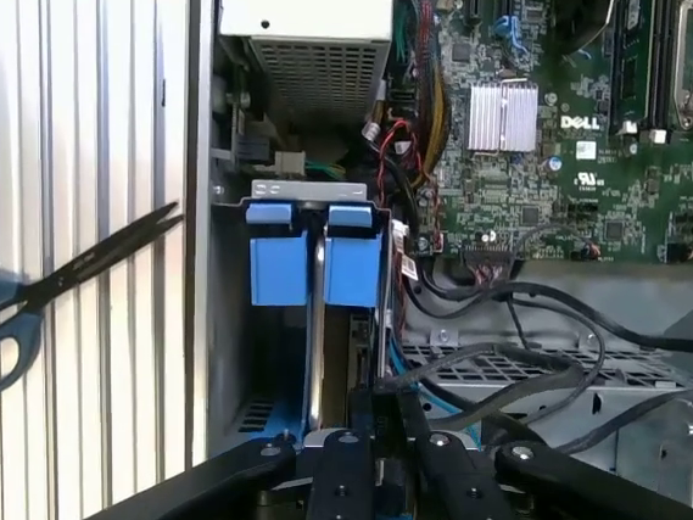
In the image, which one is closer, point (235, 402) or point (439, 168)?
point (235, 402)

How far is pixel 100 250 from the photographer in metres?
0.333

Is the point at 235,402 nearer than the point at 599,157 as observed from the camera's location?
Yes

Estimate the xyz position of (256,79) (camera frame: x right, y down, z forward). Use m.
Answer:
(-0.039, -0.077, 0.206)

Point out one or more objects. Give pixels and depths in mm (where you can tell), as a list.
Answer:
- black wire [478, 353]
- motherboard [565, 122]: 322 mm

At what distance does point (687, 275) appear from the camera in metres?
0.343

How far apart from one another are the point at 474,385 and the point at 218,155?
16.8 centimetres

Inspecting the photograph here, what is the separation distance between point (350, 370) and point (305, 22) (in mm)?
132

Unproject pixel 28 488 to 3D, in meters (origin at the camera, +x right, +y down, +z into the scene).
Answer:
(-0.226, 0.163, 0.337)

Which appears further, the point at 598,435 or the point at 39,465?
the point at 39,465

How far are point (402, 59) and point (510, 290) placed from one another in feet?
0.530

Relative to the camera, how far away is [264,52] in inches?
7.30

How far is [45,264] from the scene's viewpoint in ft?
1.100

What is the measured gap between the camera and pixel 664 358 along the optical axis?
298 millimetres

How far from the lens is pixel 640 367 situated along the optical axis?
286 mm

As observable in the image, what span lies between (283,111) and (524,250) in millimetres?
184

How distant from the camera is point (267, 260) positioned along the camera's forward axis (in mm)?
184

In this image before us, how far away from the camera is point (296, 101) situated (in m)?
0.254
